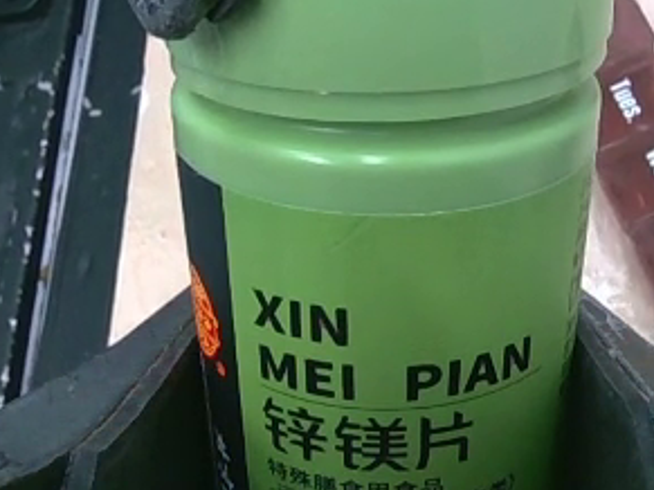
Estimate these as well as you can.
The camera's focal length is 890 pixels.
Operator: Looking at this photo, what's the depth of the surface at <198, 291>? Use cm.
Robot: about 10.3 cm
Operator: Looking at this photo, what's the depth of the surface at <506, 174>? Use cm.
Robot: about 8.3 cm
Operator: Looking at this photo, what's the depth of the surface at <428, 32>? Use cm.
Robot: about 7.5 cm
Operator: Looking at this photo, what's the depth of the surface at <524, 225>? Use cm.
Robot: about 8.8 cm
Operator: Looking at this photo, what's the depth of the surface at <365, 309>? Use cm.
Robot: about 8.9 cm
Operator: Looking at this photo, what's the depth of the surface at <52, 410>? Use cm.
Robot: about 9.2 cm
